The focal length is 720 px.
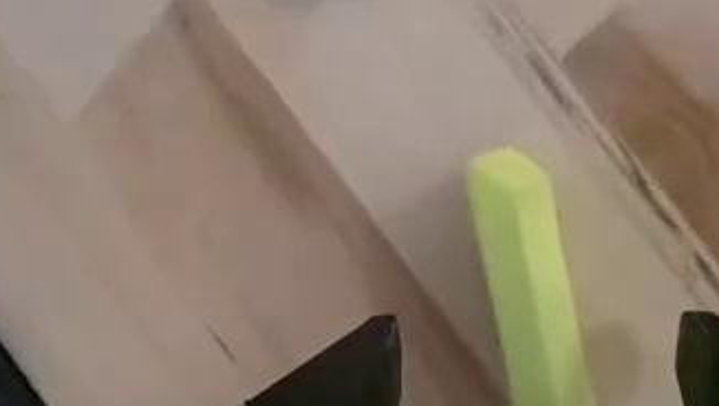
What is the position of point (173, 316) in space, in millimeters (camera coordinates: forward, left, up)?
(158, 38, -24)

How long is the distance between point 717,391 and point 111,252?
0.411 feet

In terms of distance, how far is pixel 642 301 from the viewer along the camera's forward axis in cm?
11.3

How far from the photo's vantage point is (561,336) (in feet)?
0.365

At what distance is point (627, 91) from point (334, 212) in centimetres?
5.8

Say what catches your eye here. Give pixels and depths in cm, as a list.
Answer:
- yellow-green eraser (532, 307): 11.0 cm

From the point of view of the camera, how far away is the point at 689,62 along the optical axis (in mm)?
105

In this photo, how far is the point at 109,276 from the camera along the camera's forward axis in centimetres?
16.4

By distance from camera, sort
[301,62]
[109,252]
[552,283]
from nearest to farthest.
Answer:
[552,283] → [301,62] → [109,252]

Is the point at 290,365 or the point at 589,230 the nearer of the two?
the point at 589,230

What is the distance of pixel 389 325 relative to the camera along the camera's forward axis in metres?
0.098

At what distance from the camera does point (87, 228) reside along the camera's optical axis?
16.4cm

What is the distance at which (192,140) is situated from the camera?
0.149 meters

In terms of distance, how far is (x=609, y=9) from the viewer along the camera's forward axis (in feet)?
0.360

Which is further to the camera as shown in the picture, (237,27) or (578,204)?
(237,27)

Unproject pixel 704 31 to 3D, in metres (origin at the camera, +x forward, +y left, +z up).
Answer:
(0.104, -0.053, 0.027)

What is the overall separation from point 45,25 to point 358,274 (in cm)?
8.5

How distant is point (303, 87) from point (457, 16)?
0.106ft
